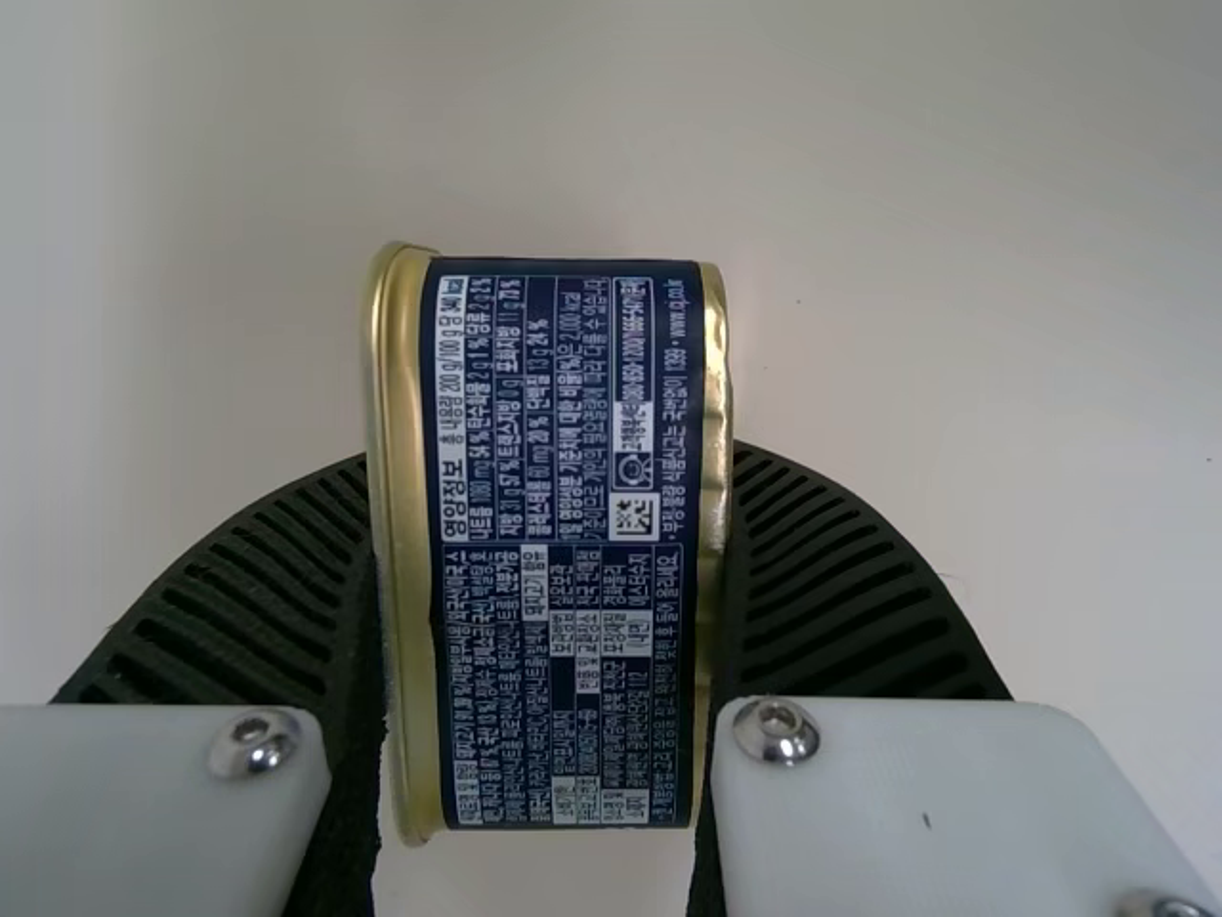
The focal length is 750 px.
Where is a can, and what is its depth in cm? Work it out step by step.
Location: (548, 396)
Endpoints: (542, 260), (565, 825)
Span in pixels = √((565 - 542)² + (825 - 260)²) = 565 px
True span ≈ 8.0 cm
Depth = focal length · true span / span in pixels = 750 · 8.0 / 565 = 10.6 cm
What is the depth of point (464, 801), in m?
0.106
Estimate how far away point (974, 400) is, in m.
0.177
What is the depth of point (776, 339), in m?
0.184
